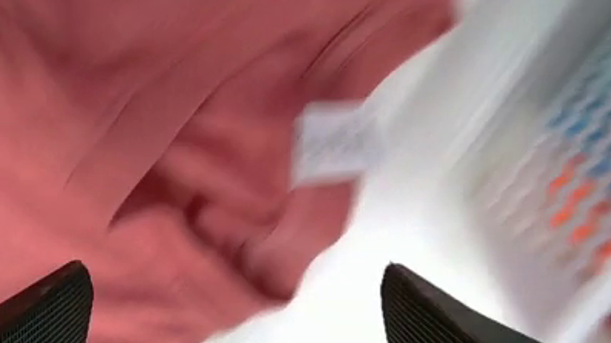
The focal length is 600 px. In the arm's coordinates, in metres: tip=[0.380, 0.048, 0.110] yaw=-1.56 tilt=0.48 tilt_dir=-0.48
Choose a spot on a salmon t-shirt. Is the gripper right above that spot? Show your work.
Salmon t-shirt: at (42, 48)
Spot straight below the gripper: (182, 153)
Error right in the image: about -0.046 m
Error up in the image: about 0.037 m
Image right, in the arm's axes = (cos(yaw), sin(yaw)) = (cos(-1.56), sin(-1.56)) = (0.011, -1.000)
Image up, in the arm's axes = (-sin(yaw), cos(yaw)) = (1.000, 0.011)
Move = error right * image right + error up * image up = -0.046 * (0.011, -1.000) + 0.037 * (1.000, 0.011) = (0.036, 0.046) m
Target = tip + move = (0.380, 0.048) + (0.036, 0.046) = (0.416, 0.094) m
Distance to move = sqrt(0.036^2 + 0.046^2) = 0.058 m
Lined up (within 0.02 m)? 0.058 >= 0.02, so no
